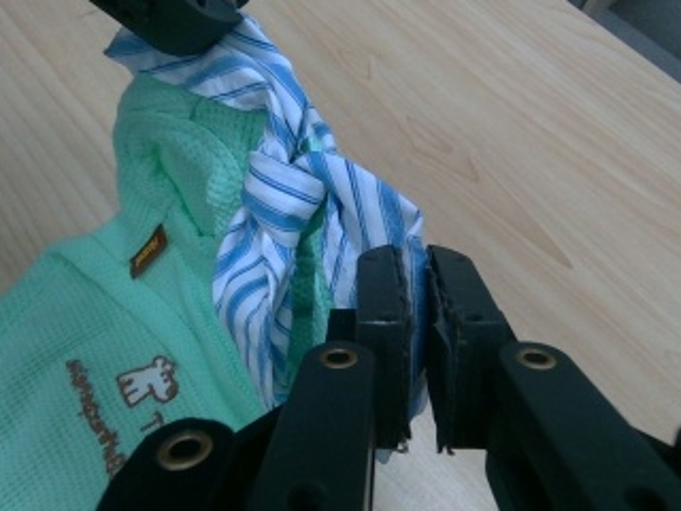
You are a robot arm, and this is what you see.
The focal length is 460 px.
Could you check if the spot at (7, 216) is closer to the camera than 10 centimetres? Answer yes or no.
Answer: No
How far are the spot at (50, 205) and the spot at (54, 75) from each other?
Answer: Approximately 93 millimetres
